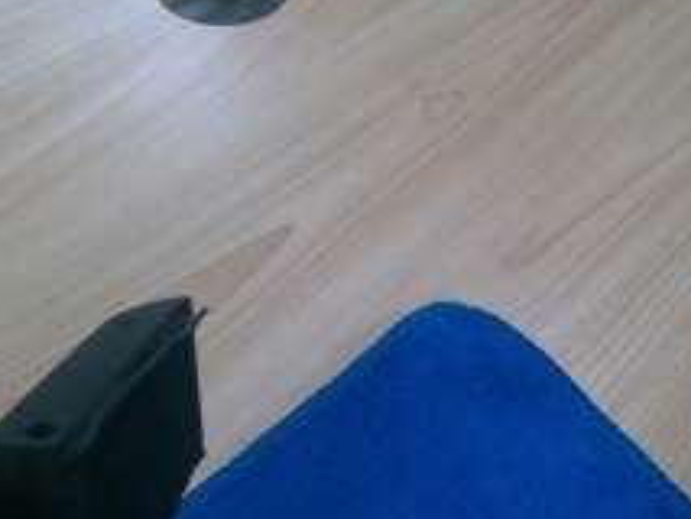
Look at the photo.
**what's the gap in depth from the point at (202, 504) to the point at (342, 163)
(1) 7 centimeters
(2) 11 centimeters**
(1)

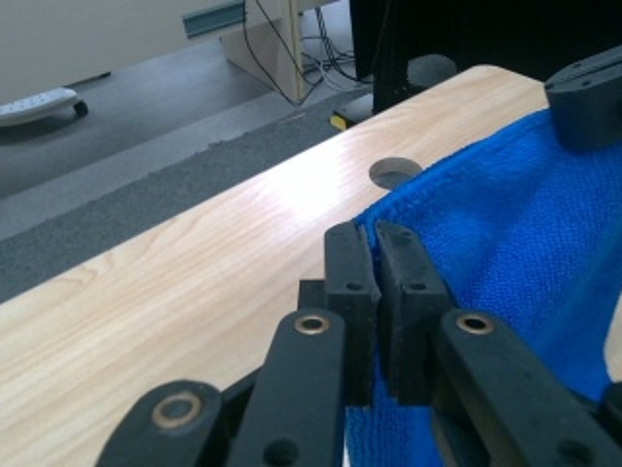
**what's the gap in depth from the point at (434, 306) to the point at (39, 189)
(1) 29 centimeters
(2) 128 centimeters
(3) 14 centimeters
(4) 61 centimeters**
(2)

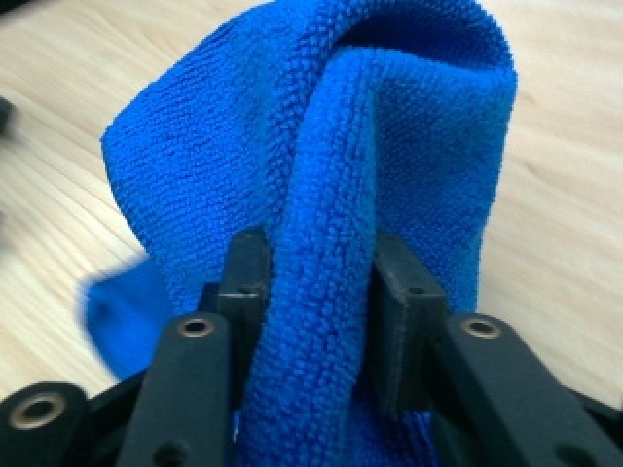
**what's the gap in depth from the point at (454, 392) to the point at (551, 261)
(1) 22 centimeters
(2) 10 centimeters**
(2)

